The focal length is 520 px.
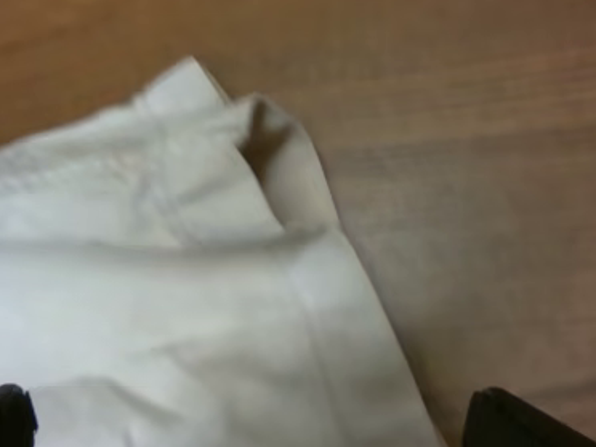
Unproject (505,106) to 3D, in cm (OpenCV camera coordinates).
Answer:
(7.8, -4.4, 20.5)

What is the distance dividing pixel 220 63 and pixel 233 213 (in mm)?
68

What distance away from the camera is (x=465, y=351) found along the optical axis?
18.8 cm

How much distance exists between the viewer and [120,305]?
207 millimetres

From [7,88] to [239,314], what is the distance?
15.8 centimetres

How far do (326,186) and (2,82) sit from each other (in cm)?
16.5

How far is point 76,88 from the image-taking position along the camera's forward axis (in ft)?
0.758

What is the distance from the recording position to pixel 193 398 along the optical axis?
7.70 inches

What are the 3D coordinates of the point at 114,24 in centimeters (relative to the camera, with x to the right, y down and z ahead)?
(-8.6, -9.3, 23.6)

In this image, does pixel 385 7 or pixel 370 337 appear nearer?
pixel 370 337

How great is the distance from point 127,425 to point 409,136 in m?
0.157

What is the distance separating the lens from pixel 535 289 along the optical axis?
0.190 metres

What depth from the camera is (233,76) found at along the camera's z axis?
222 mm

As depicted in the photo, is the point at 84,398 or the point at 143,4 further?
the point at 143,4

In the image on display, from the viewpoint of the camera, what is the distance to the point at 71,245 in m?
0.214

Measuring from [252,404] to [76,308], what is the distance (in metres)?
0.083

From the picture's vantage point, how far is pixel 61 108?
0.230 m

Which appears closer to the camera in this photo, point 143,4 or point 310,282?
point 310,282

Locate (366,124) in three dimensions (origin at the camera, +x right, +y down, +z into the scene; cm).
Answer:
(2.6, -3.9, 21.0)

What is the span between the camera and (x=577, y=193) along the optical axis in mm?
195

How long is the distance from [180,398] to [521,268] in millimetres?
134
